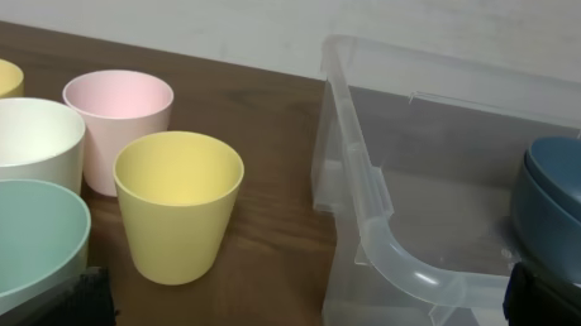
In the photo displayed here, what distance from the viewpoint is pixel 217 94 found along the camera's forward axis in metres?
0.520

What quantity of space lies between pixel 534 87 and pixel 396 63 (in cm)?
13.8

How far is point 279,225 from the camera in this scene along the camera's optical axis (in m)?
0.351

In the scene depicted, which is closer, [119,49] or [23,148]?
[23,148]

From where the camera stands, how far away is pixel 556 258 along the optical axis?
330 millimetres

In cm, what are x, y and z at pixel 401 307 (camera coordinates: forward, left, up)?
(18.4, -4.9, -6.4)

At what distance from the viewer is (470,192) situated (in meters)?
0.437

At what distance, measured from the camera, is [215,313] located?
0.274 meters

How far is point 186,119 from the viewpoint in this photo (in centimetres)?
45.8

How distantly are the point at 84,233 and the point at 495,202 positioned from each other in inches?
15.40

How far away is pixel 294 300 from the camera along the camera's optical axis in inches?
11.56

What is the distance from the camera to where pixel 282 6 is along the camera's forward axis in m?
0.553

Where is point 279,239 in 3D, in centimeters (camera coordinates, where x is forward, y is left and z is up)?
(33.9, 0.9, -6.2)

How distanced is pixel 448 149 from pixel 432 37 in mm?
230

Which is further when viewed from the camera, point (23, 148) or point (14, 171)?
point (23, 148)

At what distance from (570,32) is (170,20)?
568mm

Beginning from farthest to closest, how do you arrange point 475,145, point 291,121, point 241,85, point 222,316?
point 241,85 → point 291,121 → point 475,145 → point 222,316

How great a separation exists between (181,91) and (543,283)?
0.479 m

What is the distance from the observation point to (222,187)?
282 mm

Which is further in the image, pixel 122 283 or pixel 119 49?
pixel 119 49

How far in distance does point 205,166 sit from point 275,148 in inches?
6.37

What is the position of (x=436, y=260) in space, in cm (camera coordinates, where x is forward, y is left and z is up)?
(34.8, -12.3, -8.3)

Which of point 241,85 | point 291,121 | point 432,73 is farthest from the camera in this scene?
point 241,85
